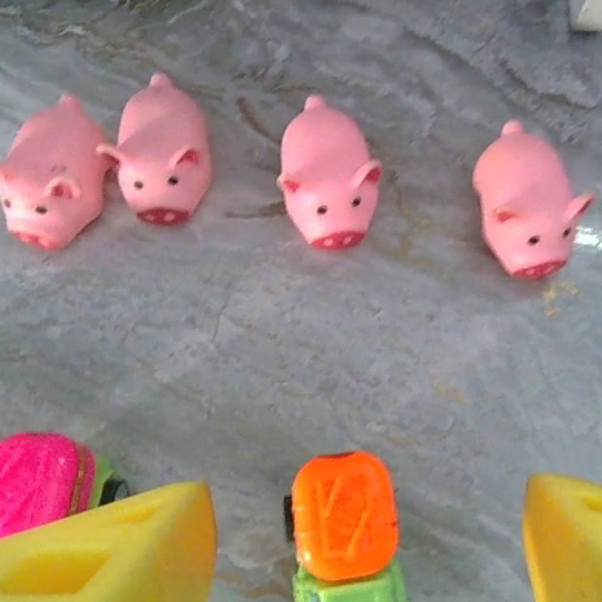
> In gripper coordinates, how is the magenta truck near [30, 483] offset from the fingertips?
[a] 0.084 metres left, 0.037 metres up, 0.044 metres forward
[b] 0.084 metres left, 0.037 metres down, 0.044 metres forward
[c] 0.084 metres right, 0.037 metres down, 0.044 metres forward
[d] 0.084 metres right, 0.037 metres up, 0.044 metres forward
b
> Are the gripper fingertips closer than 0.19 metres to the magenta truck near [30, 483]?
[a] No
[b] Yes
b
